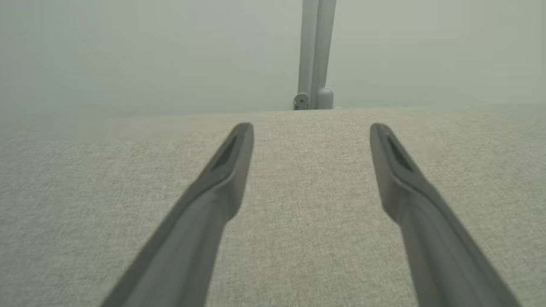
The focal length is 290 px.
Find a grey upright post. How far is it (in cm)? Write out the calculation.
Position in the image: (320, 7)
Edges: (302, 9), (334, 12)
Span in the image = sqrt((334 - 302)**2 + (12 - 9)**2) = 32 px
True span ~ 7.0 cm
Depth = focal length * true span / span in the image = 290 * 7.0 / 32 = 63.4 cm
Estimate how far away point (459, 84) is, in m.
0.776
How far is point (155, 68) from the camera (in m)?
0.588
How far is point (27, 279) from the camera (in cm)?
16.4
